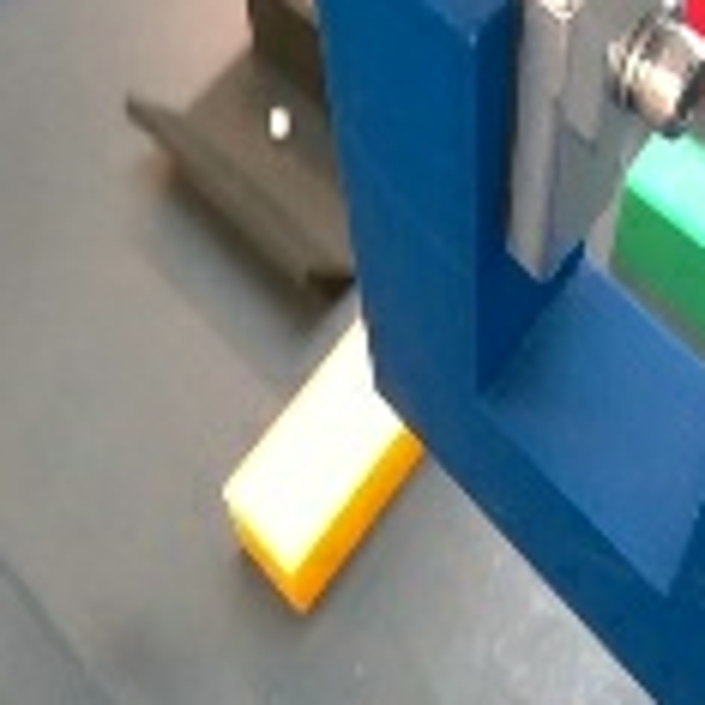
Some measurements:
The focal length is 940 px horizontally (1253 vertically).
Depth estimate for the spot at pixel (521, 177), please. [cm]
=> ~12.7 cm.
Does the camera see the spot at pixel (310, 611) from a shorter distance than the spot at pixel (219, 123)?
=> Yes.
Quick sanity check: the spot at pixel (274, 256) more than 22 cm out from the camera?
=> Yes.
